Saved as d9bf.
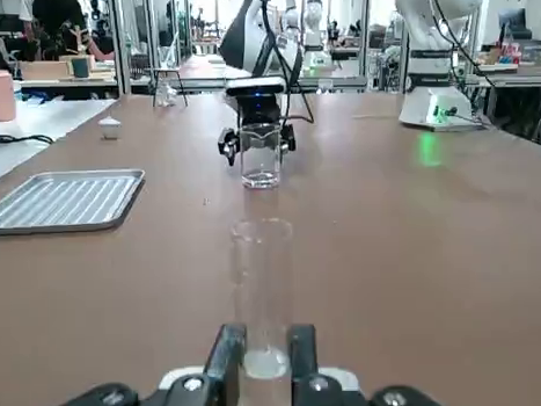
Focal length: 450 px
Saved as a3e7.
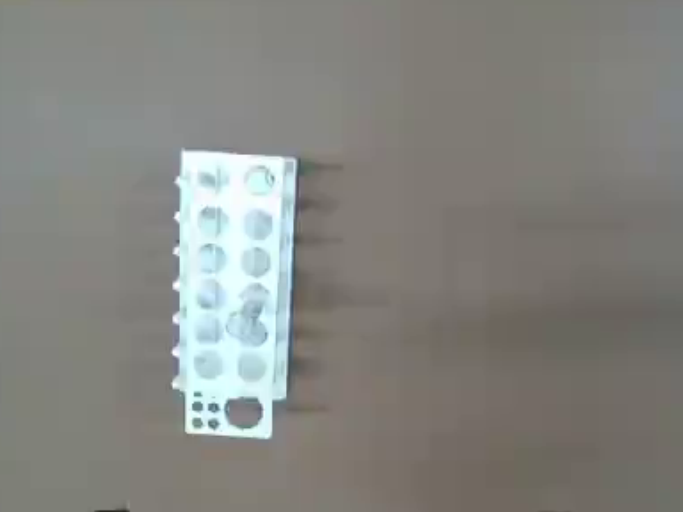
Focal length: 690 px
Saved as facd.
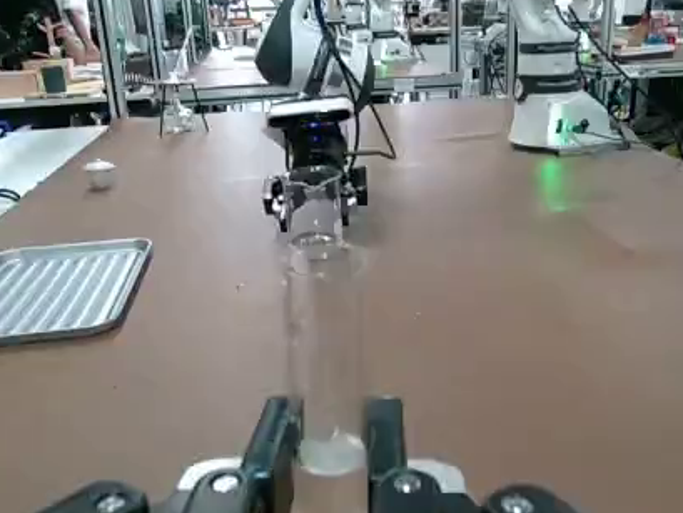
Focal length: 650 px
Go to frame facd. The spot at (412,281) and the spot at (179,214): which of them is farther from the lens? The spot at (179,214)
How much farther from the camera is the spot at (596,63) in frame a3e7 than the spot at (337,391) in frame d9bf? 49 cm
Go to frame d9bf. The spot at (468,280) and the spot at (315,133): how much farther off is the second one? ~68 cm
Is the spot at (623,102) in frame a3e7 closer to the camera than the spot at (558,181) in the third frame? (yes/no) Yes
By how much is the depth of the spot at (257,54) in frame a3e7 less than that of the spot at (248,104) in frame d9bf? 23 cm
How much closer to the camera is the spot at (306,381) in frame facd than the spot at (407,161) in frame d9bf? 78 cm
